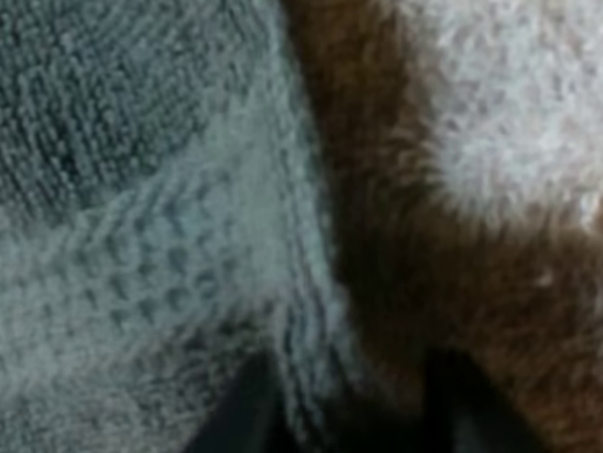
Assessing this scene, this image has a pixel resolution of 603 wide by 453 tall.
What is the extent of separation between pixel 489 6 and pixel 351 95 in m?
0.021

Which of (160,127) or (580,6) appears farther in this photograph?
(160,127)

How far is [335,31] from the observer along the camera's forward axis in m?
0.119

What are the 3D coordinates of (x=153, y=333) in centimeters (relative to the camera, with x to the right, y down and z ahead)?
(-2.4, 1.7, 14.3)

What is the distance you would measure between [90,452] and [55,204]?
4.5 cm

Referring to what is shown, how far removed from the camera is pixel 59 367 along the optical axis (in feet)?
0.506

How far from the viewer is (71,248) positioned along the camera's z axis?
0.489 feet

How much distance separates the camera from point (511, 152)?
0.110m

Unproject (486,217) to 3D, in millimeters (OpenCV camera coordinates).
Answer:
(24, -1, 113)

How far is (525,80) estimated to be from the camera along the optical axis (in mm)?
109

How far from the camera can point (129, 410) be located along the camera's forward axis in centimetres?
15.0

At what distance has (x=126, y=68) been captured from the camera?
137 millimetres

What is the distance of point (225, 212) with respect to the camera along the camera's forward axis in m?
0.133

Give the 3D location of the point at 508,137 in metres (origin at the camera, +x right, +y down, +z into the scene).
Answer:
(0.026, -0.011, 0.111)

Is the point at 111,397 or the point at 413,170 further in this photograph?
the point at 111,397

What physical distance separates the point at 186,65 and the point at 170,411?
0.057 m

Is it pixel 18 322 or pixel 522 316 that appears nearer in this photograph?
pixel 522 316

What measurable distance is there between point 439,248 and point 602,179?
2.3cm

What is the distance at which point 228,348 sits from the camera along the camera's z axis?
13.7 cm

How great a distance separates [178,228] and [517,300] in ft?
0.177
